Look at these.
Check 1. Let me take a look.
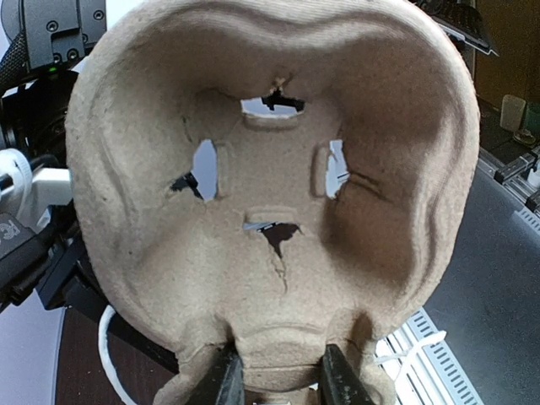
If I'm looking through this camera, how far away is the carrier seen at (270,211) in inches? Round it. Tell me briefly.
The carrier seen at (270,211) sits about 4 inches away.

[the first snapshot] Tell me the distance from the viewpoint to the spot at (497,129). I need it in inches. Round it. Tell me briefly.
Maybe 73 inches.

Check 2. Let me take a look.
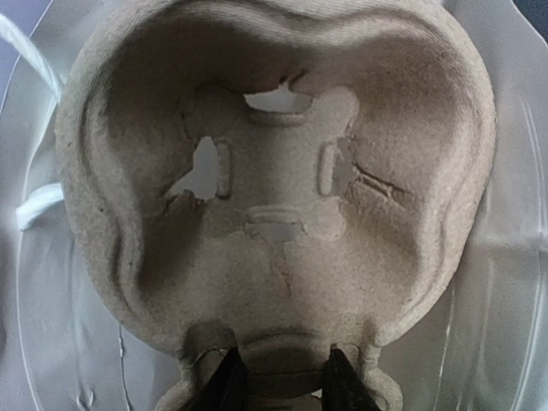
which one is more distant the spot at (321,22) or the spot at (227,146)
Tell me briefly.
The spot at (227,146), by depth.

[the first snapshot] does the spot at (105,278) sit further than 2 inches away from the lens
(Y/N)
Y

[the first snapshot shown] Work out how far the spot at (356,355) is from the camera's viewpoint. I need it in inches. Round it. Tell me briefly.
The depth is 3 inches.

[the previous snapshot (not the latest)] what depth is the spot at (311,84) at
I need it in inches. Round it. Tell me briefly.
Close to 3 inches.

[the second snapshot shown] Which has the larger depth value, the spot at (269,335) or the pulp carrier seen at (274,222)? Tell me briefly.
The pulp carrier seen at (274,222), I'd say.

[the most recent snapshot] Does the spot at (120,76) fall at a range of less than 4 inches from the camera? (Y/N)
Y

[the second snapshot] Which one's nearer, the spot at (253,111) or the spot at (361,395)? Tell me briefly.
That would be the spot at (361,395).

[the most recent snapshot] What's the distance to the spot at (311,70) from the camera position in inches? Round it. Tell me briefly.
Somewhere near 3 inches.

